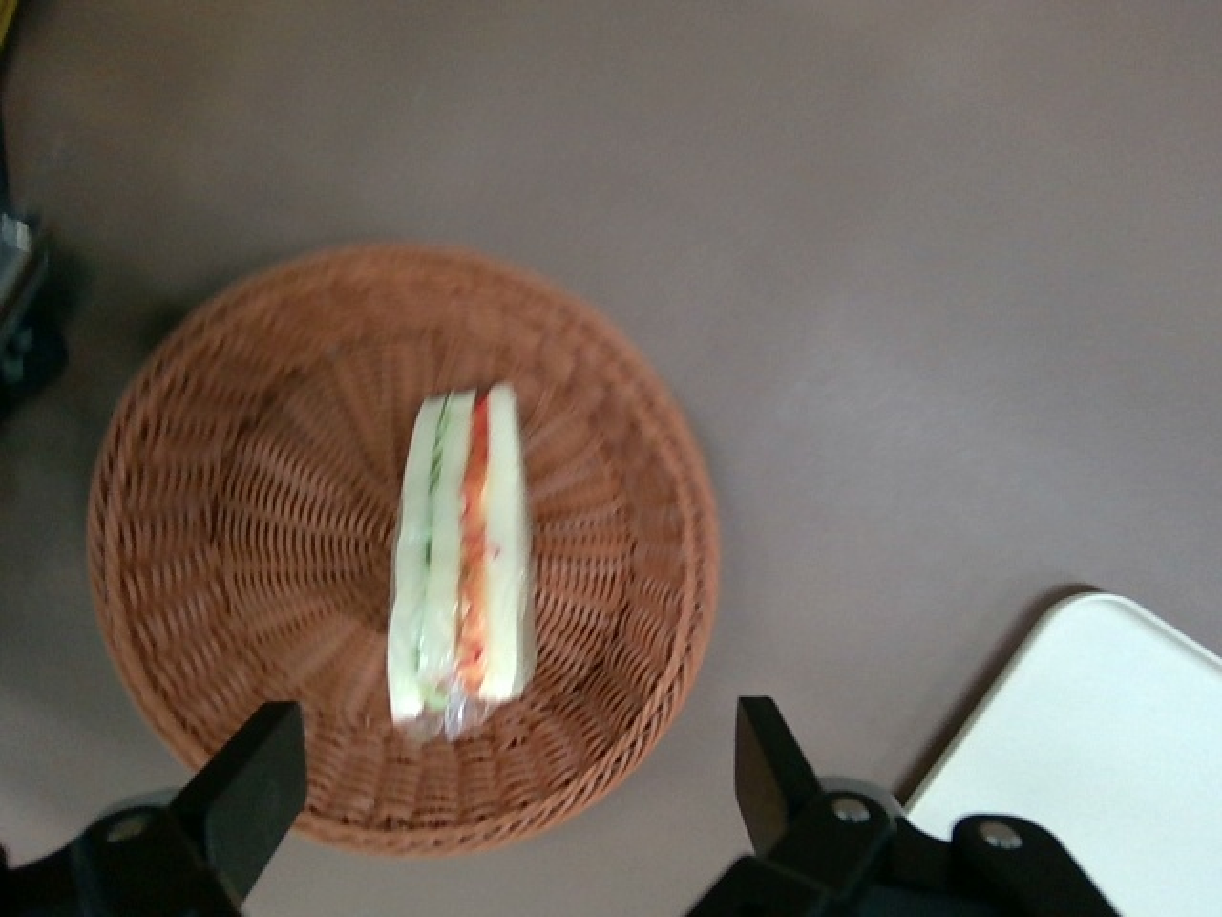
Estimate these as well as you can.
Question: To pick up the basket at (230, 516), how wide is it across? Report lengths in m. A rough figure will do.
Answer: roughly 0.29 m

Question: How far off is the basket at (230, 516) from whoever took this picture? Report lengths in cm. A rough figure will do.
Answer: About 38 cm.

